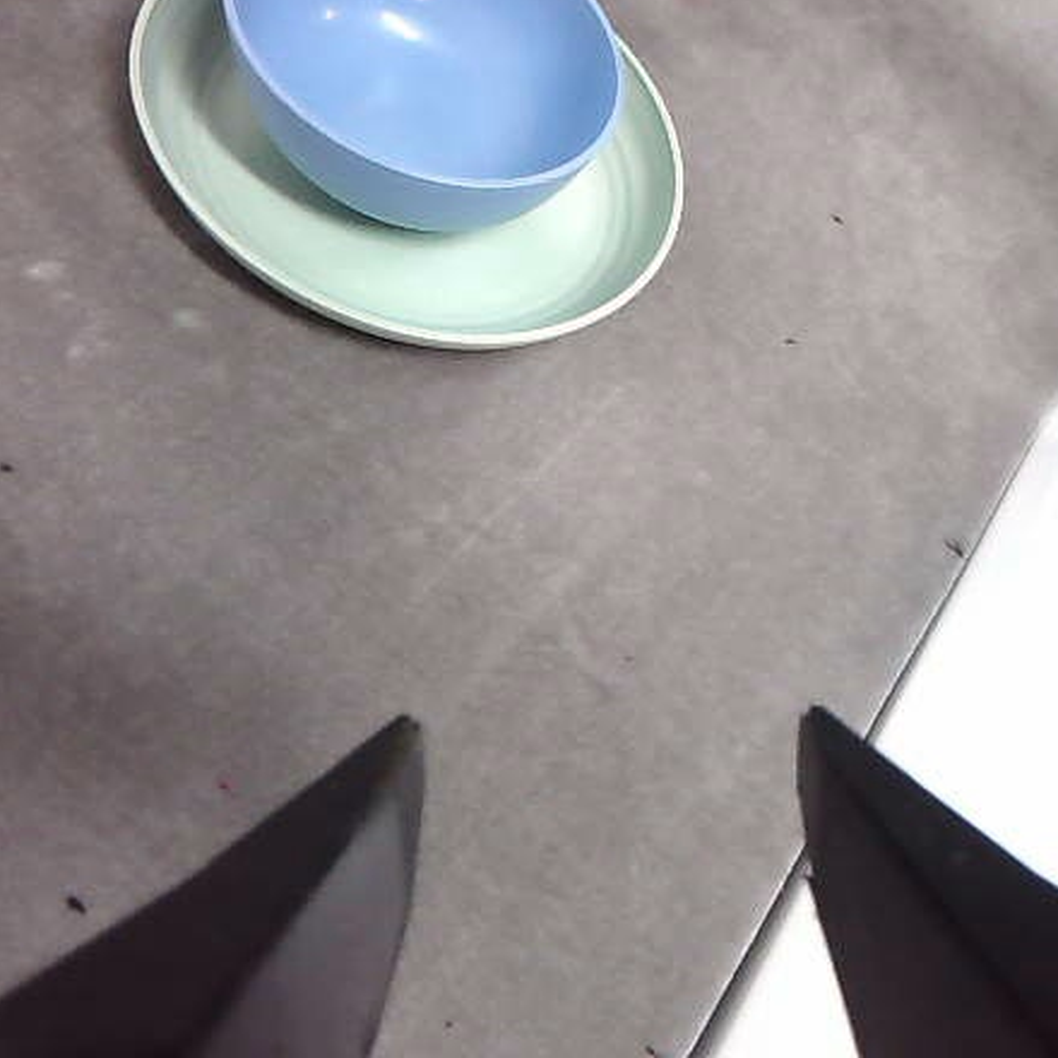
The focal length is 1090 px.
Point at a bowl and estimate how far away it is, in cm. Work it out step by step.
Position in the image: (434, 70)
Endpoints: (241, 67), (621, 67)
Apparent size = 621 − 241 = 380 px
Actual size ≈ 13.7 cm
Distance from the camera = focal length × actual size / apparent size = 1090 × 13.7 / 380 = 39.3 cm
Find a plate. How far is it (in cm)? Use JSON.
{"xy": [530, 277], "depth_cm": 41.1}
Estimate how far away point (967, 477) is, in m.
0.455
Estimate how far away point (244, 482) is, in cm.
33.5
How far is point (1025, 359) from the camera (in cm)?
50.3
